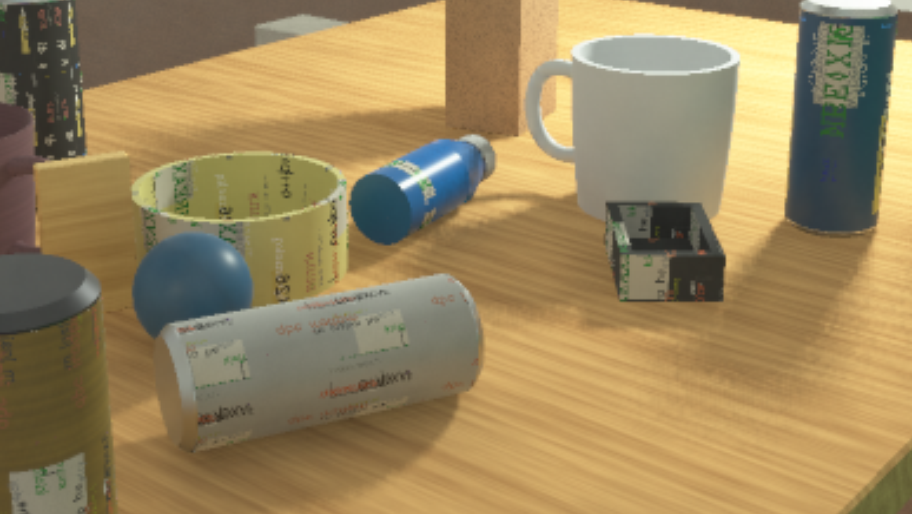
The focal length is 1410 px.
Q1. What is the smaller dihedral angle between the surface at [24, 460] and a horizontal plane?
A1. 90°.

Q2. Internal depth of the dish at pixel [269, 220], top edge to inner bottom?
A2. 4.5 centimetres.

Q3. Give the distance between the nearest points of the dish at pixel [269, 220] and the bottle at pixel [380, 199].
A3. 1.4 centimetres.

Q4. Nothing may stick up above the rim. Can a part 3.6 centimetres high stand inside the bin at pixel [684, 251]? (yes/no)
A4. No.

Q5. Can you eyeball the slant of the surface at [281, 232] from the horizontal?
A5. 89°.

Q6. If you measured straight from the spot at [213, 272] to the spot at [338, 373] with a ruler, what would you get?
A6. 9.8 centimetres.

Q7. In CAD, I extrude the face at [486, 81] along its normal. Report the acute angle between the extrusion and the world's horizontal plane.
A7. 0°.

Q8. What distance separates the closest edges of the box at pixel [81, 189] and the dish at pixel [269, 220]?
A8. 1.0 centimetres.

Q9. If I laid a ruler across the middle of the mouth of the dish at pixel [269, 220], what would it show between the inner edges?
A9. 10.7 centimetres.

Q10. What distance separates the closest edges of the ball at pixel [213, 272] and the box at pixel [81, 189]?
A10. 3.1 centimetres.

